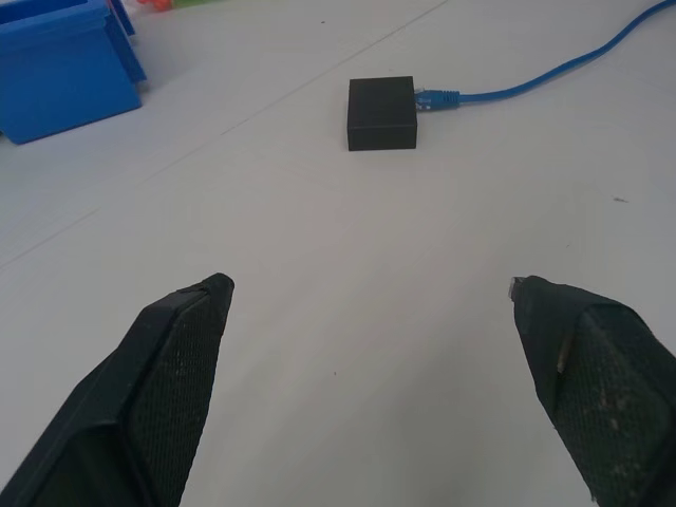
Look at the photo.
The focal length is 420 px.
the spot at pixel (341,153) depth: 27.1 cm
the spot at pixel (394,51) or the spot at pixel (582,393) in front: the spot at pixel (582,393)
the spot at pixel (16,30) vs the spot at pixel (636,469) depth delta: 21.1 cm
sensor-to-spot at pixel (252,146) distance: 28.6 cm
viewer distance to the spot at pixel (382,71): 32.4 cm
